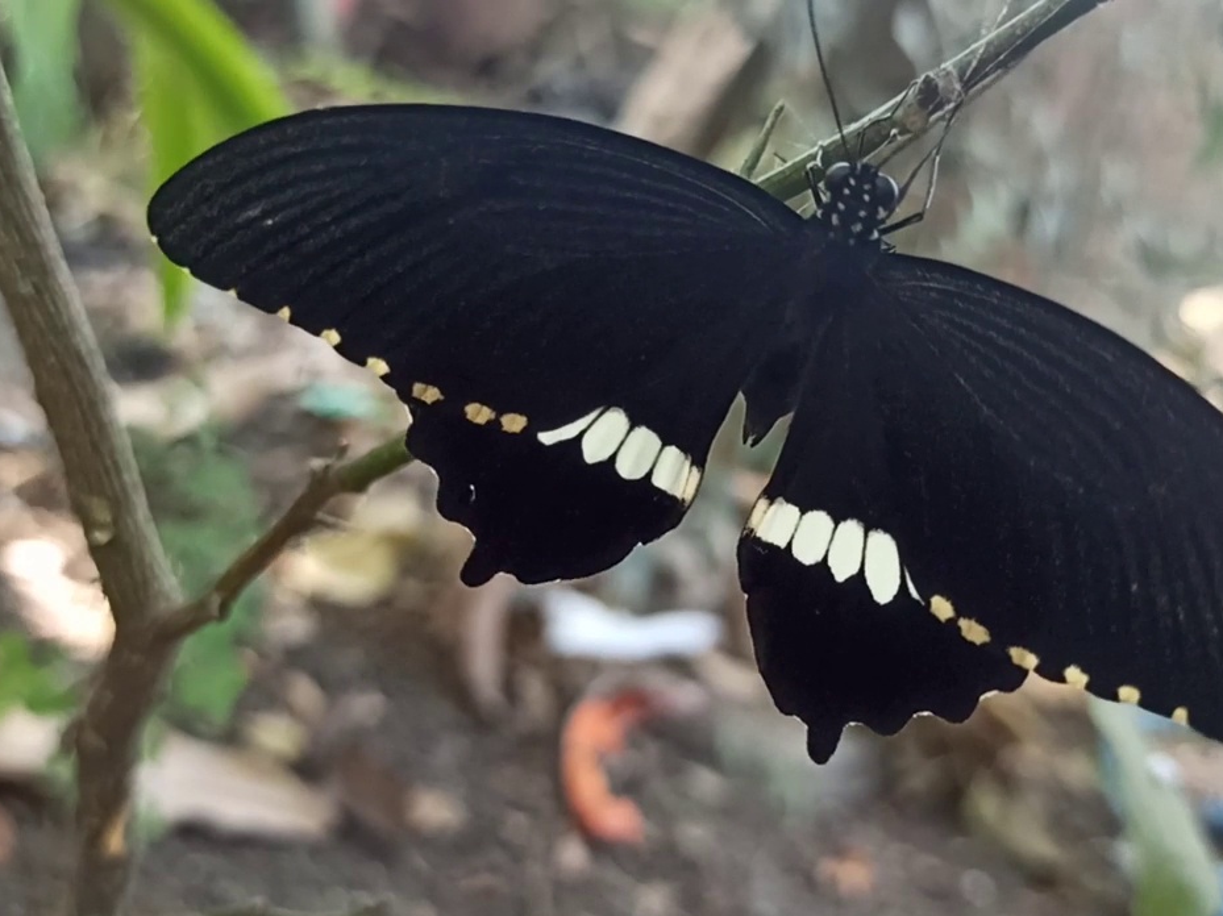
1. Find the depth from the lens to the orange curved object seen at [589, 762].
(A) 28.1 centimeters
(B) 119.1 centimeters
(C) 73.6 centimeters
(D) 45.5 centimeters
D
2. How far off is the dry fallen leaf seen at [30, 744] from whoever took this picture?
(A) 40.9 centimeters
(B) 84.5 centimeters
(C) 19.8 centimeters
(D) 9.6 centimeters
A
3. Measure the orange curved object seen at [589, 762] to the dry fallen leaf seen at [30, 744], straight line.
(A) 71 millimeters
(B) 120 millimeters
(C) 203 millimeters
B
